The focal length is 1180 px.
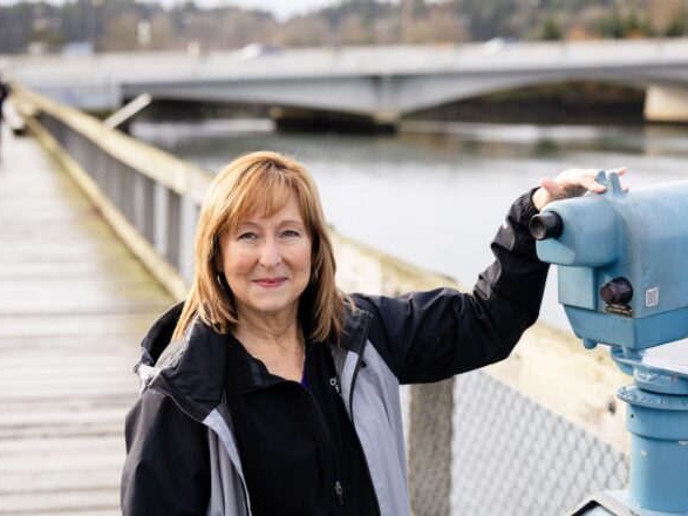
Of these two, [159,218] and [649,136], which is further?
[649,136]

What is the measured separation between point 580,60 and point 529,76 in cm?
235

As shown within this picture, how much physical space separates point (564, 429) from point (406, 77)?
42613 mm

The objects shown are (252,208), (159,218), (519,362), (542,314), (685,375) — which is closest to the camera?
(685,375)

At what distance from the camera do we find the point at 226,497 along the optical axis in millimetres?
1948

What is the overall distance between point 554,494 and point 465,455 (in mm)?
871

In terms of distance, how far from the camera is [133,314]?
6.62 metres

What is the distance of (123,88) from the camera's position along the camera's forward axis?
44.2 metres

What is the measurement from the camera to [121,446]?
427cm

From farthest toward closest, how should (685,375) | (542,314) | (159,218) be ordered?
(159,218)
(542,314)
(685,375)

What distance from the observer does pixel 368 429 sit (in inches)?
81.0

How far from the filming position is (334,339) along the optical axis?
216 centimetres

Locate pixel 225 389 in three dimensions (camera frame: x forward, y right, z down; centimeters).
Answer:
(199, -20, 22)

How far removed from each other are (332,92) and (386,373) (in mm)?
45294

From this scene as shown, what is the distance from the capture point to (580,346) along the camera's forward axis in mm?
2444

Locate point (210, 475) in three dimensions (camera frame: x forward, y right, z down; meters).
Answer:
(1.97, -0.22, 0.36)

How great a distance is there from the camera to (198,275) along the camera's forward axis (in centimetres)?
210

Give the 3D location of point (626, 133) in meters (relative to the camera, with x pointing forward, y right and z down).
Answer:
(52.28, 12.55, -5.54)

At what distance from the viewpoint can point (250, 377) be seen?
78.9 inches

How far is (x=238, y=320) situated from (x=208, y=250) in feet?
0.48

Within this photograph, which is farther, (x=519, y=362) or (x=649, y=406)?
(x=519, y=362)

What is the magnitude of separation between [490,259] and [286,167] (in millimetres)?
12383

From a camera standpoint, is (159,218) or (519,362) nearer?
(519,362)
